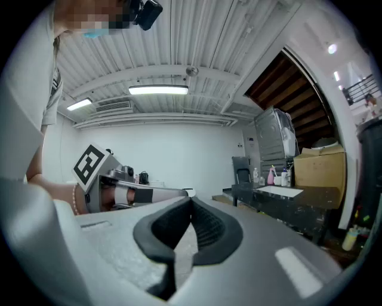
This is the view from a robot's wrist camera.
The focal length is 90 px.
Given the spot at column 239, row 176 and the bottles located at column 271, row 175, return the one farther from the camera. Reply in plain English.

The farther one is the spot at column 239, row 176.

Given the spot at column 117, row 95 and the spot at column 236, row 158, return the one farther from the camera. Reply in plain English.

The farther one is the spot at column 236, row 158.

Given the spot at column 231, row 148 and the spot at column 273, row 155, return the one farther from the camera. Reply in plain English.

The farther one is the spot at column 231, row 148.

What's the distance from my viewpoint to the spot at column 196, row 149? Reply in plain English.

Maybe 9.1 feet.

